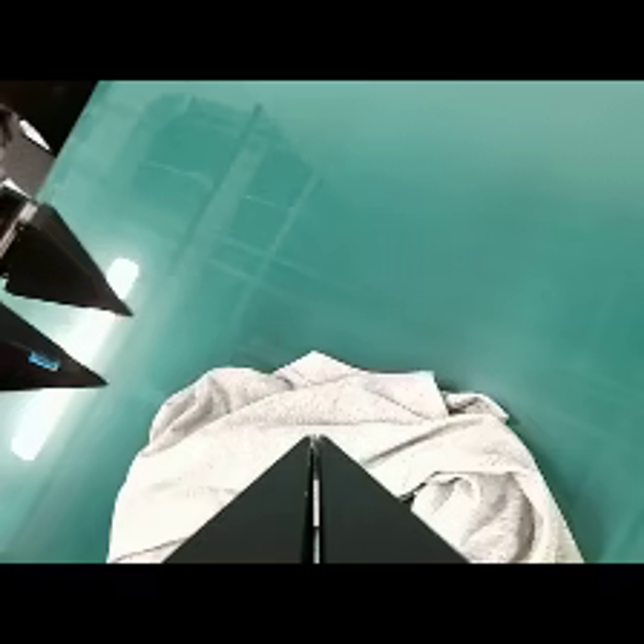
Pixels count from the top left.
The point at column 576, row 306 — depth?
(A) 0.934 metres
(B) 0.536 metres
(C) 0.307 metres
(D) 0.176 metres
(B)
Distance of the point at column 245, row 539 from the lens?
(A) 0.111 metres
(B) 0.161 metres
(A)
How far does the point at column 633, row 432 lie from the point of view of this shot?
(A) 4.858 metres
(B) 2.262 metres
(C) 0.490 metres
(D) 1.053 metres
(C)
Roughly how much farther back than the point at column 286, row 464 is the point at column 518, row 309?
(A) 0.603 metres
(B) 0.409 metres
(B)
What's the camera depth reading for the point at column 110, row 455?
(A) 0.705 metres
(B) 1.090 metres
(A)
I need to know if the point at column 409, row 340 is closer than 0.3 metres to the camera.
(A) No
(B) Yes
(A)
